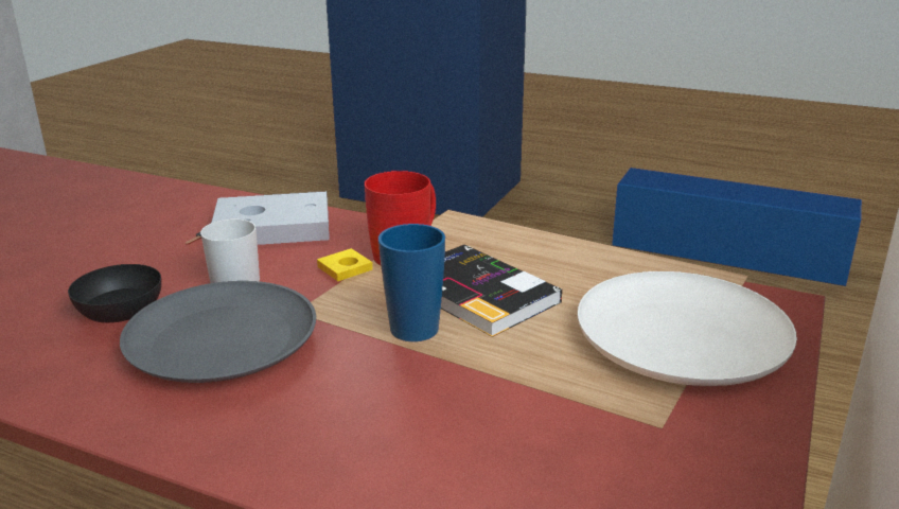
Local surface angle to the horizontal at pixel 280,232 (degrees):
90°
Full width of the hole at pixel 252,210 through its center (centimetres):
4.2 cm
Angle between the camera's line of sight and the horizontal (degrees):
26°
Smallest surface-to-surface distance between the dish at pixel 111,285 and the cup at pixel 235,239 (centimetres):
6.4 cm
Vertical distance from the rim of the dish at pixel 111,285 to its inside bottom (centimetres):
3.2 cm
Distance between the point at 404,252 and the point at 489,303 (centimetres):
16.6 cm
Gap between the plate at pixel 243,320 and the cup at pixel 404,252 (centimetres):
9.1 cm
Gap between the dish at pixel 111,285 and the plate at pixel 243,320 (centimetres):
0.9 cm
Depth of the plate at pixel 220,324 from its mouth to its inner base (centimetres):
2.1 cm
